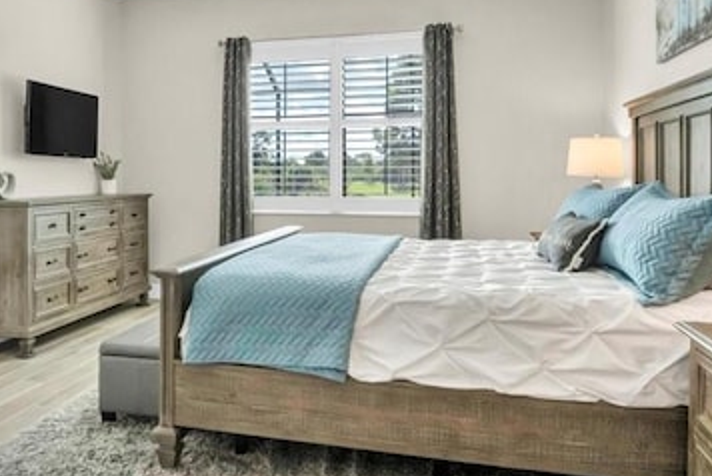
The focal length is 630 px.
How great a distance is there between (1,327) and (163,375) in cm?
194

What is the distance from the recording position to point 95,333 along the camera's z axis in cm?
429

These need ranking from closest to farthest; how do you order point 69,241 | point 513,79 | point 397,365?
1. point 397,365
2. point 69,241
3. point 513,79

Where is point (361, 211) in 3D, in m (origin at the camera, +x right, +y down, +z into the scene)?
(0.02, -0.23, 5.30)

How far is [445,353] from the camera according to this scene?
2252mm

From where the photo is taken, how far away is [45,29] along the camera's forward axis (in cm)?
427

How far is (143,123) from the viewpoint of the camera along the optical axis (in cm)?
540

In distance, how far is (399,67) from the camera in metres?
5.15

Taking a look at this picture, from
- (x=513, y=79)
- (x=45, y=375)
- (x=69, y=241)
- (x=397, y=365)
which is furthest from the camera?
(x=513, y=79)

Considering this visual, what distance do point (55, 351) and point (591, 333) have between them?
311 cm

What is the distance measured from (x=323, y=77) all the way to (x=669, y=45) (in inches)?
104

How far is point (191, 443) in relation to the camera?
2.58 metres

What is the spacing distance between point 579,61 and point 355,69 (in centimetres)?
167

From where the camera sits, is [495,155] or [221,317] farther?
[495,155]

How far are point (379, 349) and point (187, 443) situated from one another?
0.93m

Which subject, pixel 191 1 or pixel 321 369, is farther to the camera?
pixel 191 1

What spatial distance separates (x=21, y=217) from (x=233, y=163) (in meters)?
1.92

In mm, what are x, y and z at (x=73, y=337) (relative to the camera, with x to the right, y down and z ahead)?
(-1938, 682, 4166)

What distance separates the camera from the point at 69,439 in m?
2.54

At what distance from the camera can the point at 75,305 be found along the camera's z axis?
4154 millimetres

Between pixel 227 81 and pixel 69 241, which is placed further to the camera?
pixel 227 81

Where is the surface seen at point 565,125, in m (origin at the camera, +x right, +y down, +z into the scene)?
(1.51, -0.85, 4.93)

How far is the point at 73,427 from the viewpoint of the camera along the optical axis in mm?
2663
